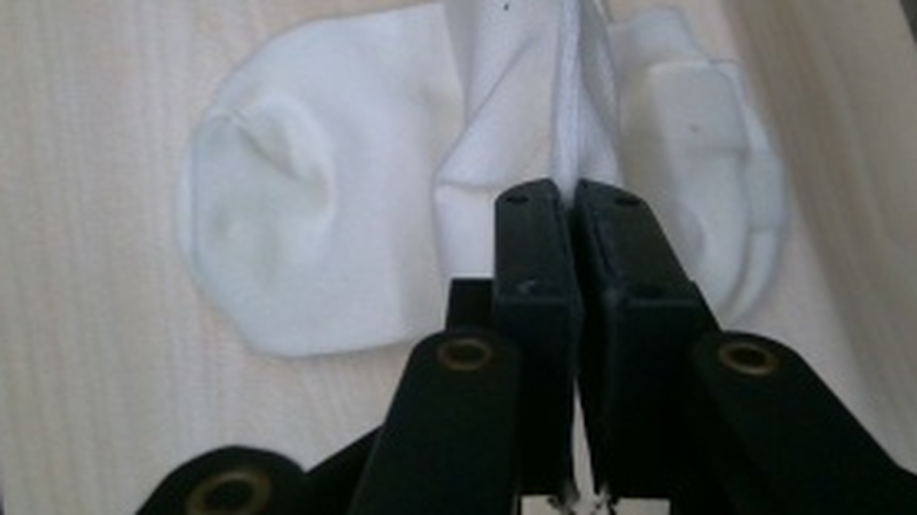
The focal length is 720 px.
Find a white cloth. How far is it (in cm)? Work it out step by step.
Location: (394, 110)
Endpoints: (185, 170), (761, 125)
Size in the image = sqrt((761 - 185)^2 + (170 - 125)^2) = 578 px
Physical size ≈ 14.8 cm
Distance = focal length * physical size / size in the image = 720 * 14.8 / 578 = 18.4 cm
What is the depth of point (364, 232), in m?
0.181
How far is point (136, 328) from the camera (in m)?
0.178
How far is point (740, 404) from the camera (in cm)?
6.2
